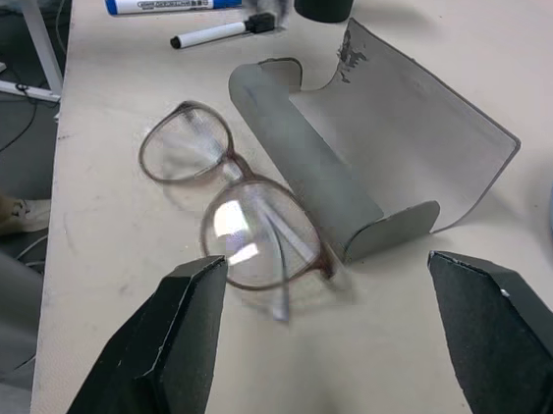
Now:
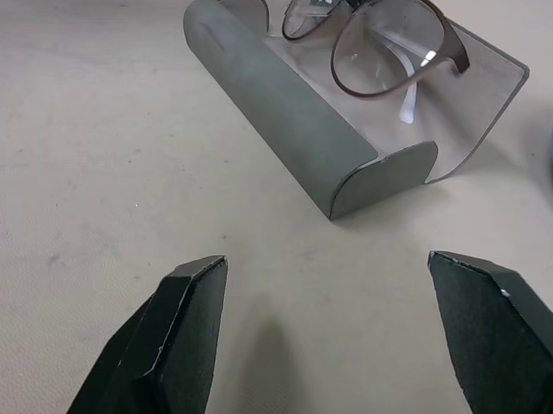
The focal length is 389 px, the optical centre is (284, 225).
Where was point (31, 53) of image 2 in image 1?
[105, 110]
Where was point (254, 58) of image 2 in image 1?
[287, 122]
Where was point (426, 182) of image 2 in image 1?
[431, 232]
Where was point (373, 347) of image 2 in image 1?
[373, 375]
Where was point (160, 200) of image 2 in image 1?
[206, 242]
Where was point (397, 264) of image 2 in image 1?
[399, 304]
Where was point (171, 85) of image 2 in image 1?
[217, 138]
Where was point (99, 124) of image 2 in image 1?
[158, 174]
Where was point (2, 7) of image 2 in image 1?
[83, 69]
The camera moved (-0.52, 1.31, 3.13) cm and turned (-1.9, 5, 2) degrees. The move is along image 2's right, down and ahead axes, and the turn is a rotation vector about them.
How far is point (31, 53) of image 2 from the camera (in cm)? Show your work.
Same point in image 1: (105, 110)
Lens distortion: small
Corrected for the turn = (105, 110) rotated by (1.9, -5, -2) degrees = (55, 97)
Parallax in y = 97 − 53 = 44 px
Pixels from centre = 97 − 225 = -128 px
Depth = (focal length × move down − pixels from centre × move ahead) / parallax = (389 × 1.31 − (-128) × 3.13) / 44 = (509.59 − (-400.64)) / 44 = 910.23 / 44 = 20.7 cm
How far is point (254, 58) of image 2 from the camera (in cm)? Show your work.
Same point in image 1: (287, 122)
Lens distortion: small
Corrected for the turn = (287, 122) rotated by (1.9, -5, -2) degrees = (249, 108)
Parallax in y = 108 − 58 = 50 px
Pixels from centre = 108 − 225 = -117 px
Depth = (focal length × move down − pixels from centre × move ahead) / parallax = (389 × 1.31 − (-117) × 3.13) / 50 = (509.59 − (-366.21)) / 50 = 875.8 / 50 = 17.5 cm
